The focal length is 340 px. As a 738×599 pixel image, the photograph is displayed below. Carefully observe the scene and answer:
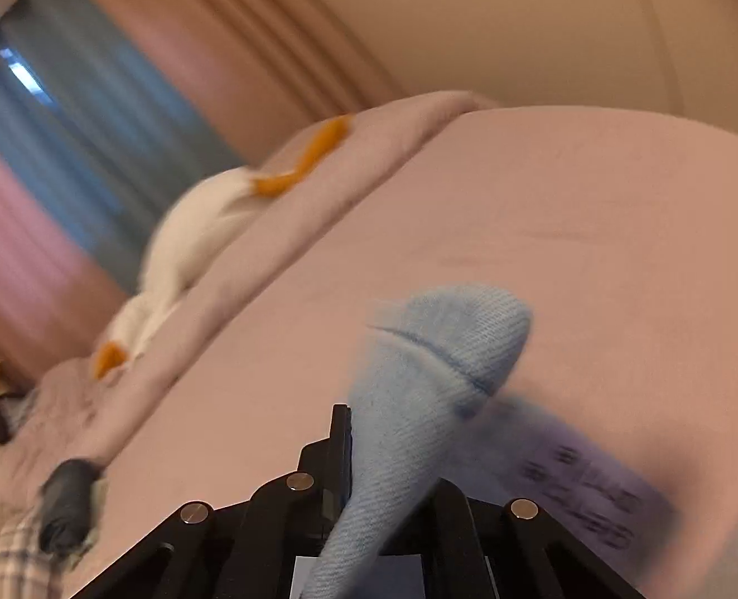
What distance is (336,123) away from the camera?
2.446 ft

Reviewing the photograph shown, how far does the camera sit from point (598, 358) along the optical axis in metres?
0.184

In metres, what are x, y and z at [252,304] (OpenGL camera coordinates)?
(-0.212, -0.008, -0.610)

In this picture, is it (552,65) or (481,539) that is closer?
(481,539)

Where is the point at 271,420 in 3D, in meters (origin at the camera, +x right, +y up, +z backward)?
(-0.105, -0.131, -0.350)

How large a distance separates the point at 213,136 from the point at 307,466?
144.3 cm

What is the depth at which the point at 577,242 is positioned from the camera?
25.4 centimetres

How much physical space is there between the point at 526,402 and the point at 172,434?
537 mm

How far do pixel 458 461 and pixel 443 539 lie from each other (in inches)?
6.17

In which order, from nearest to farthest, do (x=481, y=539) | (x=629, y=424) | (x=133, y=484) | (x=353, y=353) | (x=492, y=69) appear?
(x=481, y=539) < (x=629, y=424) < (x=353, y=353) < (x=133, y=484) < (x=492, y=69)

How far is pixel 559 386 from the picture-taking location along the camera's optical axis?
7.51 inches

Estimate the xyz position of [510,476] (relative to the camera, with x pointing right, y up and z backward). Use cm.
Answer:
(8.4, -10.1, -17.1)

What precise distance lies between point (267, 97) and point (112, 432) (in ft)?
4.252

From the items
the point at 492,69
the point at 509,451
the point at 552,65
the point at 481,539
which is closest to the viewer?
the point at 481,539

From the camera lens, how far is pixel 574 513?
13.2 centimetres

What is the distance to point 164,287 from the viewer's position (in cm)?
72.6

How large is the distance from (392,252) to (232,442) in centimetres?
30.3

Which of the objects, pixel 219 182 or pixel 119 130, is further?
pixel 119 130

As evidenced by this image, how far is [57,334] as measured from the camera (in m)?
1.133

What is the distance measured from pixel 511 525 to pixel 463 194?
41.5 centimetres

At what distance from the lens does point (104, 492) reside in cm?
51.7

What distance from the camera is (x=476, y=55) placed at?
857 mm
